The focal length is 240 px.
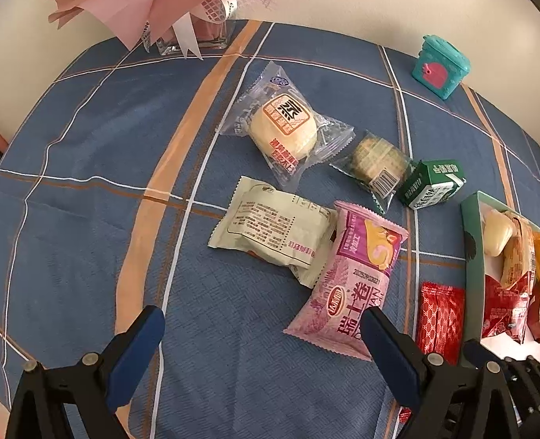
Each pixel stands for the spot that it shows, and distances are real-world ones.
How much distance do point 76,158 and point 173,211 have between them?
16.0 centimetres

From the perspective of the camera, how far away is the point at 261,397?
0.452 ft

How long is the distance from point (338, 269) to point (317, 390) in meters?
0.092

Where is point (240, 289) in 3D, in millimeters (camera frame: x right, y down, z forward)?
(-21, 50, 167)

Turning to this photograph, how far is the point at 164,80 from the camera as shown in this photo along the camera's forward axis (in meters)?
0.255

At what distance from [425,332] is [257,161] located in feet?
0.672

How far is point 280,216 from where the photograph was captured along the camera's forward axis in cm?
17.2

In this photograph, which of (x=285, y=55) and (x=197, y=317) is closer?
(x=197, y=317)

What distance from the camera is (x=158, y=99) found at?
0.788ft

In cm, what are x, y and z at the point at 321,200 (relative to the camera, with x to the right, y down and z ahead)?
(4.2, -1.6, 19.7)

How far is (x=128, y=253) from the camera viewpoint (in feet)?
0.561

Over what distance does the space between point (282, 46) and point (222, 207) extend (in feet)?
0.903

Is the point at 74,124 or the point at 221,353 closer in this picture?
the point at 221,353

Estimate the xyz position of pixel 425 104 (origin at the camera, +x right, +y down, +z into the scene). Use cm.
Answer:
(22.2, -16.9, 26.3)

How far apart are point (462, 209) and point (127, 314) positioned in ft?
1.106

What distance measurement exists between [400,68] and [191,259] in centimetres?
41.7

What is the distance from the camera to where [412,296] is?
0.171 meters

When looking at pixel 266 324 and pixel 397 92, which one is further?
pixel 397 92

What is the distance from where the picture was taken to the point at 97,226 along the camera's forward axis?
0.583ft

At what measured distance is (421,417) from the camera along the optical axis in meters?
0.037

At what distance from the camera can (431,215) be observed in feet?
0.654
